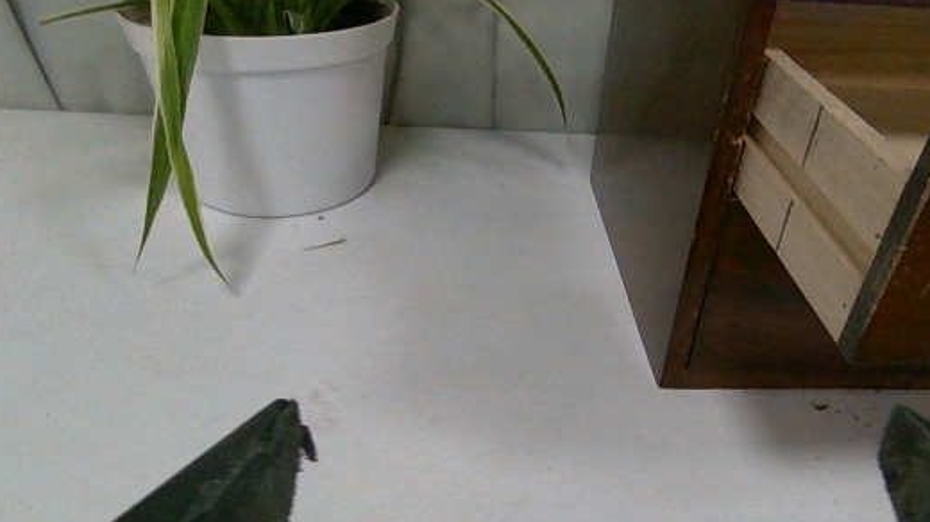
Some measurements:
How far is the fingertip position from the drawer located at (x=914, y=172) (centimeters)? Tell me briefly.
Right now, the drawer located at (x=914, y=172) is 14.7 cm from the gripper tips.
